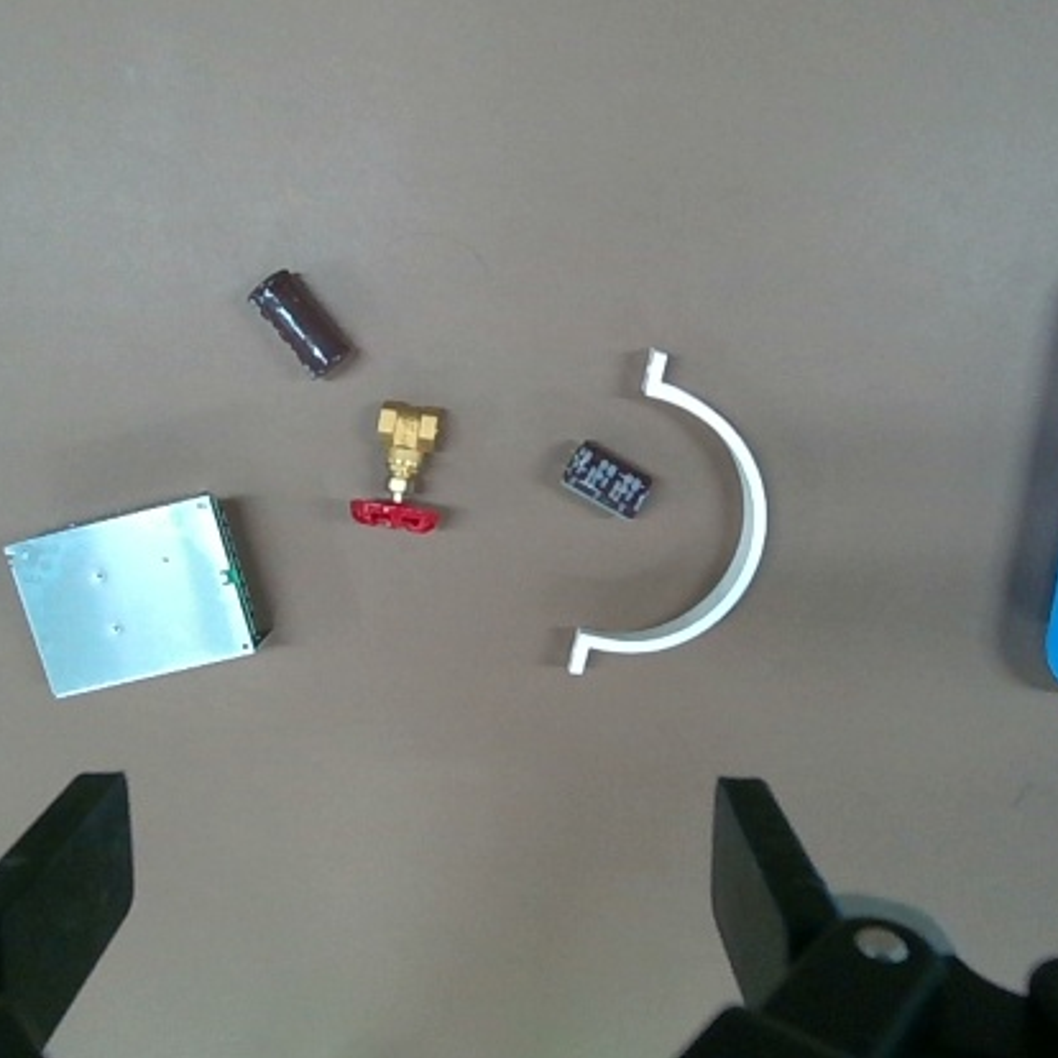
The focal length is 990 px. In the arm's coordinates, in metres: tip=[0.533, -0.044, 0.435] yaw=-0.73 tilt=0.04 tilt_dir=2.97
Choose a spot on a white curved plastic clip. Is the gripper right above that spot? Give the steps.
White curved plastic clip: at (721, 599)
Spot straight below the gripper: (495, 479)
Gap right in the image ≈ 0.133 m
Gap up in the image ≈ -0.070 m
Image right, in the arm's axes = (cos(yaw), sin(yaw)) = (cos(-0.73), sin(-0.73)) = (0.745, -0.667)
Image up, in the arm's axes = (-sin(yaw), cos(yaw)) = (0.667, 0.745)
Move = gap right × image right + gap up × image up = 0.133 × (0.745, -0.667) + (-0.070) × (0.667, 0.745) = (0.052, -0.141) m
New position = tip + move = (0.533, -0.044) + (0.052, -0.141) = (0.585, -0.185) m
Distance to move = √(0.052² + (-0.141)²) = 0.150 m
Lined up (within 0.02 m)? 0.150 ≥ 0.02, so no
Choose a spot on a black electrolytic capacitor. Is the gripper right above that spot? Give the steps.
Black electrolytic capacitor: at (284, 300)
Spot straight below the gripper: (495, 479)
Gap right in the image ≈ -0.119 m
Gap up in the image ≈ 0.109 m
Image right, in the arm's axes = (cos(yaw), sin(yaw)) = (cos(-0.73), sin(-0.73)) = (0.745, -0.667)
Image up, in the arm's axes = (-sin(yaw), cos(yaw)) = (0.667, 0.745)
Move = gap right × image right + gap up × image up = -0.119 × (0.745, -0.667) + 0.109 × (0.667, 0.745) = (-0.016, 0.161) m
New position = tip + move = (0.533, -0.044) + (-0.016, 0.161) = (0.517, 0.117) m
Distance to move = √((-0.016)² + 0.161²) = 0.162 m
Lined up (within 0.02 m)? 0.162 ≥ 0.02, so no
